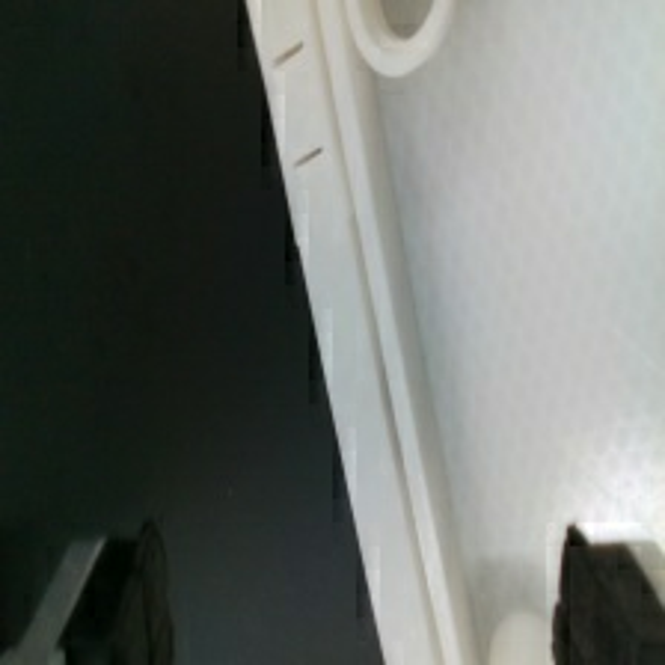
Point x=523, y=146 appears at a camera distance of 160 millimetres.
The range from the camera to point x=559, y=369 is 170 millimetres.
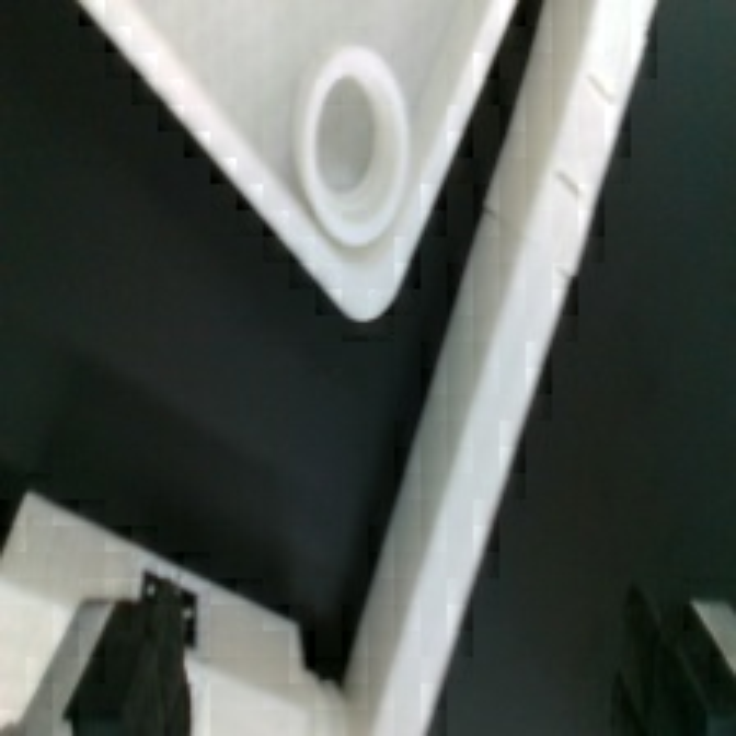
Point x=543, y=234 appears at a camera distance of 178 millimetres.
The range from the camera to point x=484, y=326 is 186 millimetres.
